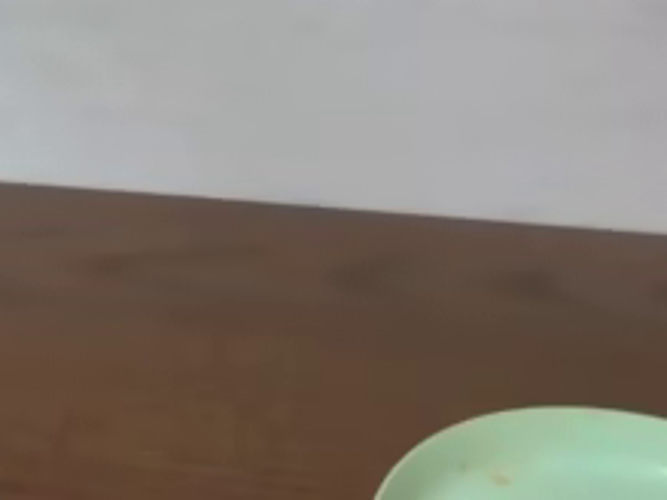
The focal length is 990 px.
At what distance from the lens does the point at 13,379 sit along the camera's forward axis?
424 millimetres

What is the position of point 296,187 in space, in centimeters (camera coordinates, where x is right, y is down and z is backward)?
(-2.5, -3.8, -62.0)

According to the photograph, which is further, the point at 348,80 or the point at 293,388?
the point at 348,80

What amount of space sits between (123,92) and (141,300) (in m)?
0.156

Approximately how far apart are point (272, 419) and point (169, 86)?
0.830 ft

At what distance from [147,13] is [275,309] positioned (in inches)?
7.81

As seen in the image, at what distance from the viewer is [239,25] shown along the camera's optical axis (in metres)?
0.578

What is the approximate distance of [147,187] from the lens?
62.1 cm

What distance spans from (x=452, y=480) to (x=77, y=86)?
14.06 inches

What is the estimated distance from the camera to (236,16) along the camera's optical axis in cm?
57.7

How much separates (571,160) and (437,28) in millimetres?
110

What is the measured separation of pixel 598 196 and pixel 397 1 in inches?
6.53

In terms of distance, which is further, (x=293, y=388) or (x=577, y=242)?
(x=577, y=242)

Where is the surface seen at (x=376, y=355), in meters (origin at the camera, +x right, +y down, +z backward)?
(0.018, 0.050, -0.478)

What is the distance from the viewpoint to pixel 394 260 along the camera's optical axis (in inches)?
22.35

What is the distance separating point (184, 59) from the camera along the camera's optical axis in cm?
58.6

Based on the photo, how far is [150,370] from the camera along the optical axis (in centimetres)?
44.2

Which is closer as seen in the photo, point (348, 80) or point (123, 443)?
point (123, 443)

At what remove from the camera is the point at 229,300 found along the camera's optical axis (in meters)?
0.509

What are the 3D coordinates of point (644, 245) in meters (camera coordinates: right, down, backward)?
(0.173, -0.001, -0.620)

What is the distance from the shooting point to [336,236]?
1.935 ft
